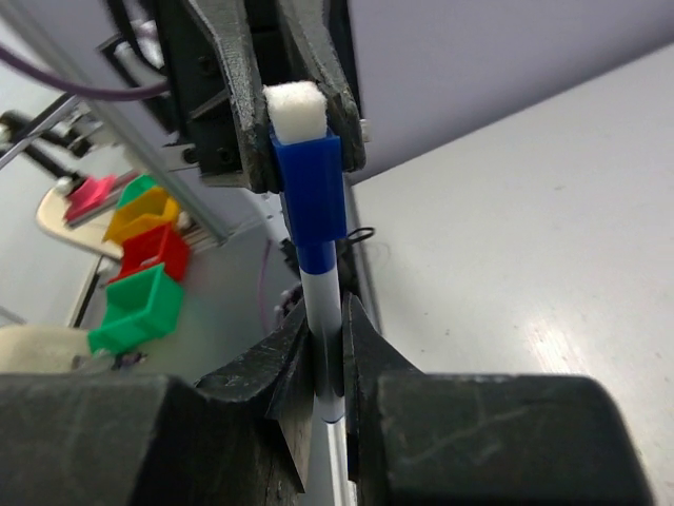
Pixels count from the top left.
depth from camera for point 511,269 565 mm
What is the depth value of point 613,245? 522 mm
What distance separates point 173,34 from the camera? 135 mm
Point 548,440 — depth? 30 mm
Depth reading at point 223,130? 142 mm
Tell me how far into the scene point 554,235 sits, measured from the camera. 569 mm
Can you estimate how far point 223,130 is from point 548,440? 137 mm
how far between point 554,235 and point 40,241 2849 mm
